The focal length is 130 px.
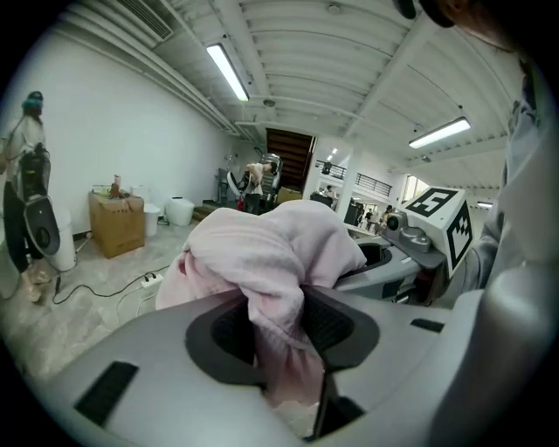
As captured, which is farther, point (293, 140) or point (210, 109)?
point (293, 140)

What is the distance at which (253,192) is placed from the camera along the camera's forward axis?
2198 millimetres

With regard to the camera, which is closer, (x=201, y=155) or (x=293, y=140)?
(x=201, y=155)

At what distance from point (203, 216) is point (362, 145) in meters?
4.154

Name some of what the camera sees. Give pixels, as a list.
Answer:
- cloth (263, 262)

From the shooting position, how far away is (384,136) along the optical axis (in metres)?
2.072

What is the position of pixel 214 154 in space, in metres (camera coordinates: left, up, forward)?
(1.902, 1.967, 3.340)

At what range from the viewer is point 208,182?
348.0 centimetres

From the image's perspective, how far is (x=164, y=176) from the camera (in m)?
2.029

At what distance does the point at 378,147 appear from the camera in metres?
2.479

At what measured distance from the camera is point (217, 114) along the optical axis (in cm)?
231.6

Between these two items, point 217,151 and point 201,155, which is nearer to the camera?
point 201,155

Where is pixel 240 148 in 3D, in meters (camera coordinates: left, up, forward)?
(1.489, 2.792, 4.478)

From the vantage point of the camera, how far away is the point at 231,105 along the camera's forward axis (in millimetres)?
2379

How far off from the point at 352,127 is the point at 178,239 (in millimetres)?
3736

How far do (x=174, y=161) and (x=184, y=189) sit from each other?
0.719m

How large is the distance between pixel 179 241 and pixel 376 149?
4.495 metres

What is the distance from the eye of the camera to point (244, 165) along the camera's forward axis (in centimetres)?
461.7
